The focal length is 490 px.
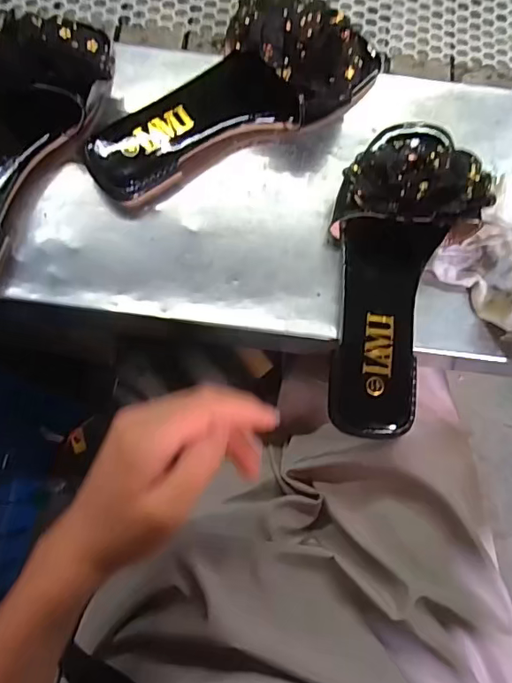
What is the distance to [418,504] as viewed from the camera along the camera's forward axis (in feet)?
1.311

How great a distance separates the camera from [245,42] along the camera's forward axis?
14.63 inches

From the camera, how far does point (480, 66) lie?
1.563ft

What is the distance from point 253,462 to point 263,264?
0.514ft

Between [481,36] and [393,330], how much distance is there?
0.342 metres

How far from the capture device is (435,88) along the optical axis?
43.2cm

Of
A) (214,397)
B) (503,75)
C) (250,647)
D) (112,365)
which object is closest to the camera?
(214,397)

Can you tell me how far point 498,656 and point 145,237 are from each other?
0.430 metres

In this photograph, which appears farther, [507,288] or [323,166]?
[323,166]

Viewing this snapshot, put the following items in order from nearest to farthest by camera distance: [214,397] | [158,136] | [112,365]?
[214,397] → [158,136] → [112,365]

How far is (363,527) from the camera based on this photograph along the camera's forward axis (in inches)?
15.89

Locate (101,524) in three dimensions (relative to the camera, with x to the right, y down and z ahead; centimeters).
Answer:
(-8.7, 10.2, 27.9)

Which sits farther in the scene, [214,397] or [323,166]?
[323,166]

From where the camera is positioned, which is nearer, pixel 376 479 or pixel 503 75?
pixel 376 479

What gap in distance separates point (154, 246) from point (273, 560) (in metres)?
0.259

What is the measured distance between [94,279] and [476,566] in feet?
1.227

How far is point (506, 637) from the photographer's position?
1.277 feet

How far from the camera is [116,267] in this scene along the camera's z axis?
0.386m

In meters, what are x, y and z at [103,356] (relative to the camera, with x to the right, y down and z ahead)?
(-0.342, 0.032, 1.112)

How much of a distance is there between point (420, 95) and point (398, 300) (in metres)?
0.198

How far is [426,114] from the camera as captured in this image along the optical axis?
0.428 metres

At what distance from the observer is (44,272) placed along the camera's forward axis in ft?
1.265

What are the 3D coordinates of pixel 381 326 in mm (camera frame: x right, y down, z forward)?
(94, -11, 370)
